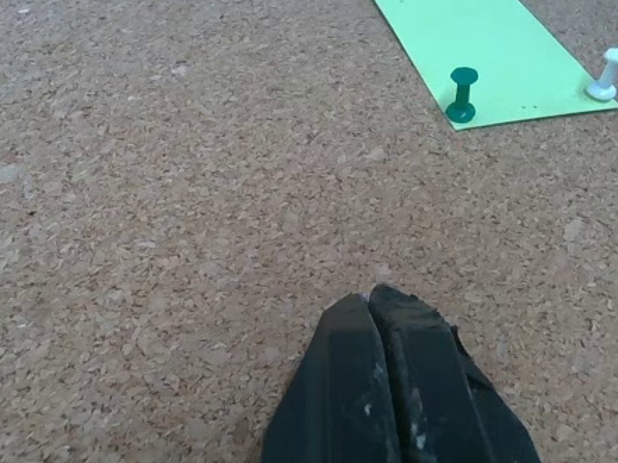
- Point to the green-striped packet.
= Not in this picture.
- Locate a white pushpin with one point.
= x=607, y=73
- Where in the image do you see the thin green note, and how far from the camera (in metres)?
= x=481, y=31, 0.177 meters
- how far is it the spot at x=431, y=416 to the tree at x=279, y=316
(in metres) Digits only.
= Not found.
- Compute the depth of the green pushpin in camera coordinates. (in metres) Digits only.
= 0.140
